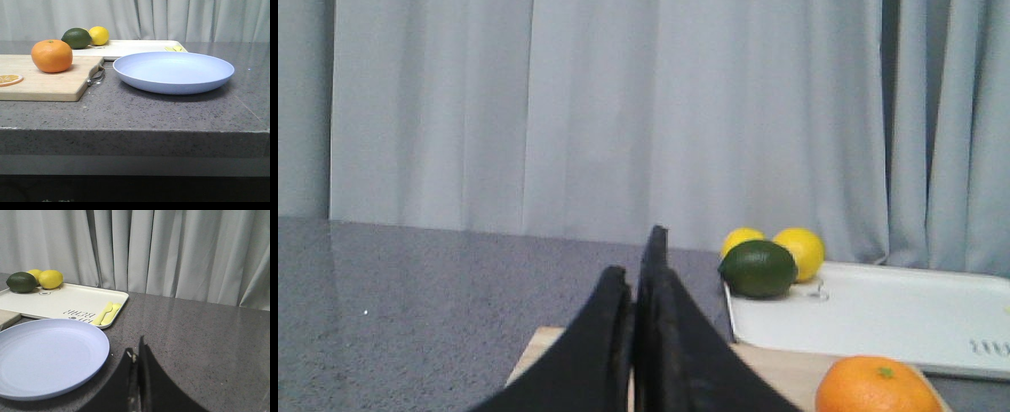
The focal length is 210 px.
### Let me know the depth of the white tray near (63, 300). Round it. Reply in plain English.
The white tray near (63, 300) sits about 66 centimetres away.

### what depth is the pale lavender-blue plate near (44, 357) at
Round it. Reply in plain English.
Roughly 40 centimetres from the viewpoint.

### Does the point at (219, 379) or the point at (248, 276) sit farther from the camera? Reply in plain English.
Farther: the point at (248, 276)

